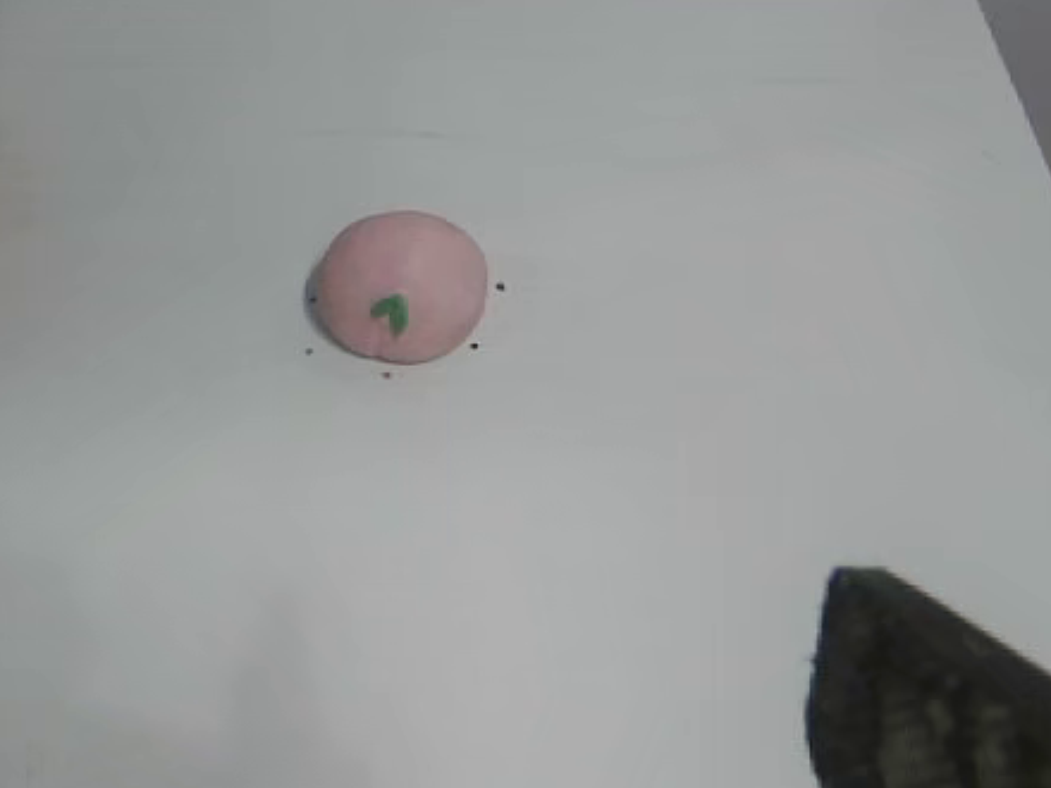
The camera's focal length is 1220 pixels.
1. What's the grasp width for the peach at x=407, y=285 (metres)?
Measured across, the peach at x=407, y=285 comes to 0.067 m.
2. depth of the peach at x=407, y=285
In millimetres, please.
Seen from the camera, the peach at x=407, y=285 lies at a depth of 461 mm.
